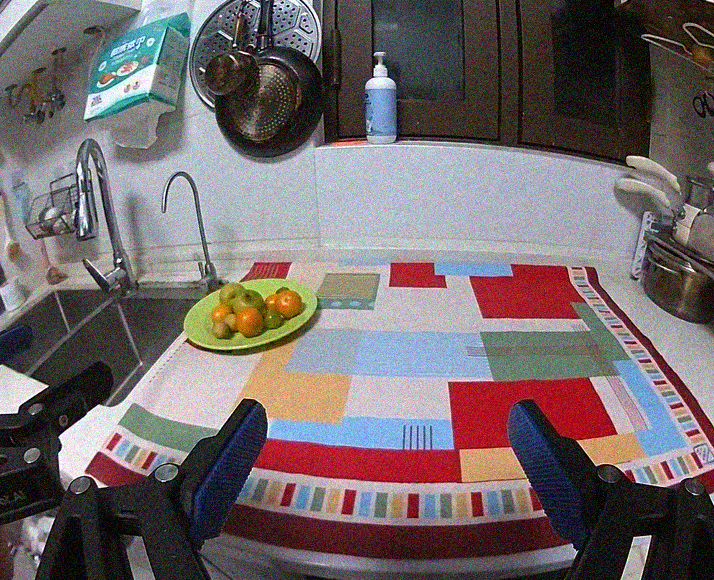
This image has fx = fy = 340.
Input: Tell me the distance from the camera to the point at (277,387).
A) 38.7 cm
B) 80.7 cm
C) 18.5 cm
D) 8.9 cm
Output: A)
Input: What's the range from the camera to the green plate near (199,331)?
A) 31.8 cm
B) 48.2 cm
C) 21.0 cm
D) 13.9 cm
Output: B)
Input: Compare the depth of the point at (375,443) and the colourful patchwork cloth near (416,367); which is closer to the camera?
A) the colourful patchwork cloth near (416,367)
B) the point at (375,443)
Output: B)
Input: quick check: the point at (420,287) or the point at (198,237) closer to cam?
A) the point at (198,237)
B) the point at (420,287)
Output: B)
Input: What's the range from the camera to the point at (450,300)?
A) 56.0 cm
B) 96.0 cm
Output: A)
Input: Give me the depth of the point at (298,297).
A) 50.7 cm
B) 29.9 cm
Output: A)
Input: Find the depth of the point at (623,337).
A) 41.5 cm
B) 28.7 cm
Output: A)
